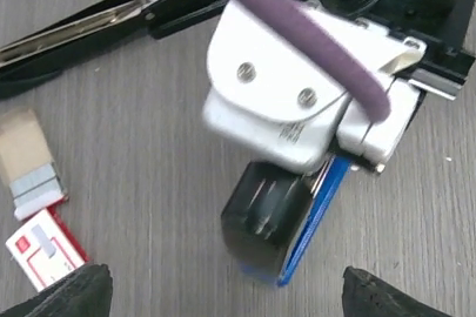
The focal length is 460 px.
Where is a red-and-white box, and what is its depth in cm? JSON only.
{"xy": [42, 247], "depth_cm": 32.0}
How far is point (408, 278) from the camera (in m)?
0.301
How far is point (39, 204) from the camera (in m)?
0.327
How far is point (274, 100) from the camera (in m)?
0.134
